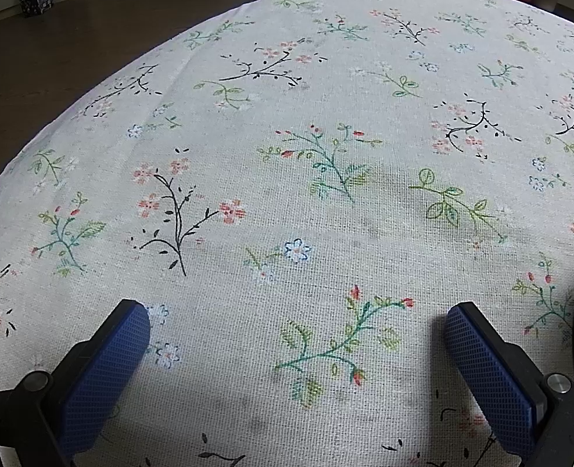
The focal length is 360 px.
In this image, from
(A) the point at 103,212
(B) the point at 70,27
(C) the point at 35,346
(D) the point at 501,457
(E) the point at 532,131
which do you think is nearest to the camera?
(D) the point at 501,457

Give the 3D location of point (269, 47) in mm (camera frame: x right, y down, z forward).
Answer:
(-12, -116, 204)

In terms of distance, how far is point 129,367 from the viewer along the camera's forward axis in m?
0.095

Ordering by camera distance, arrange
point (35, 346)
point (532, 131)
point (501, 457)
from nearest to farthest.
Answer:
point (501, 457)
point (35, 346)
point (532, 131)

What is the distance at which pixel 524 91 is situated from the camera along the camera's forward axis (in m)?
0.185

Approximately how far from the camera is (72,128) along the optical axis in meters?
0.170

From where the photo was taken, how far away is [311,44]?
0.672 feet

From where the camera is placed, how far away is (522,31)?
0.778ft

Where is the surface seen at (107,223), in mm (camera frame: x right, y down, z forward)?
(-76, -3, 138)

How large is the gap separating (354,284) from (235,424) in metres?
0.062

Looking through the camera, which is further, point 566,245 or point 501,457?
point 566,245

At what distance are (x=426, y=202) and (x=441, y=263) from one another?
0.028 m

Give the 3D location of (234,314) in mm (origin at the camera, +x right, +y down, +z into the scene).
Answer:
(-18, 28, 118)

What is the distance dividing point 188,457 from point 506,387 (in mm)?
89

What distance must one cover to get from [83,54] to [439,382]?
5.021ft

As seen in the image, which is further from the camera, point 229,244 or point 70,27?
point 70,27

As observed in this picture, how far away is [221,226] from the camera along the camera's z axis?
13.7 centimetres

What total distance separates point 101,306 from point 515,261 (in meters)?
0.160

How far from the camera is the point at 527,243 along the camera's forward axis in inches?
4.95

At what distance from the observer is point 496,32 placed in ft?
0.756

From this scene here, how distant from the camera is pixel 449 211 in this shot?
13.7 cm

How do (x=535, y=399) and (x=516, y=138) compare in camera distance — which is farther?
(x=516, y=138)
